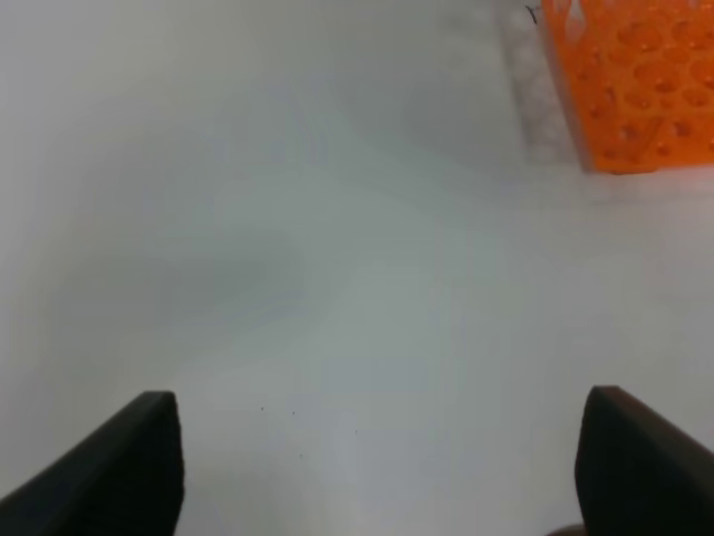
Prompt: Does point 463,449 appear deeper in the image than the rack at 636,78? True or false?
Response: false

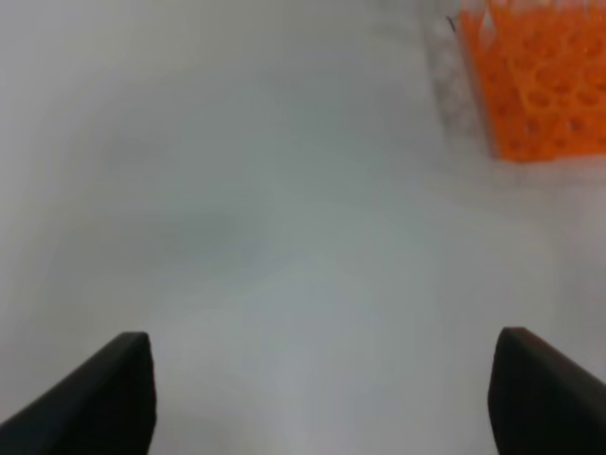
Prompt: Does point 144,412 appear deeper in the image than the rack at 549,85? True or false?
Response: false

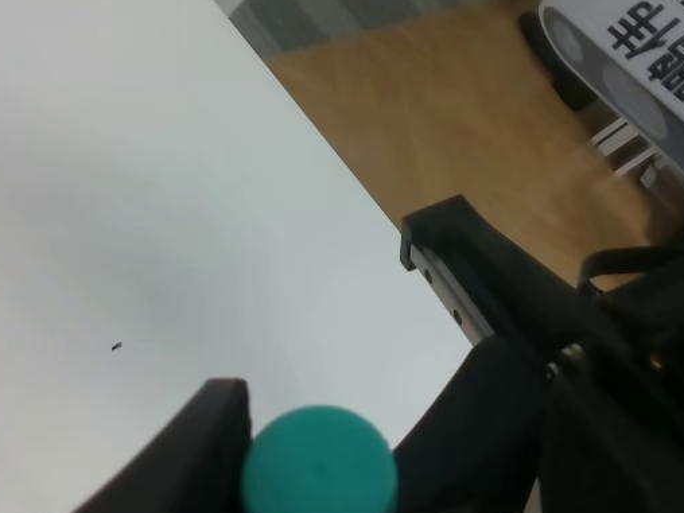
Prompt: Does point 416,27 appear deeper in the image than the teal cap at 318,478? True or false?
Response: true

